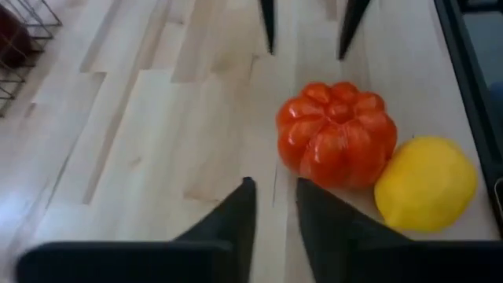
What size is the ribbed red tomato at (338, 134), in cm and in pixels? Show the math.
Real span ~ 7.6 cm
Opposite edges: (278, 134), (396, 134)
Span in the image = 396 - 278 = 118 px
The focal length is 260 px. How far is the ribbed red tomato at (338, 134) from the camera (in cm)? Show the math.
Depth = focal length * real span / span in the image = 260 * 7.6 / 118 = 16.7 cm
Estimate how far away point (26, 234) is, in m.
0.226
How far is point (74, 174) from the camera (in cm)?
24.5
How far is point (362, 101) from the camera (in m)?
0.166
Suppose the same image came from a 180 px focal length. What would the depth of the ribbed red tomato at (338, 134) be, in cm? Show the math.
Depth = focal length * real span / span in the image = 180 * 7.6 / 118 = 11.6 cm
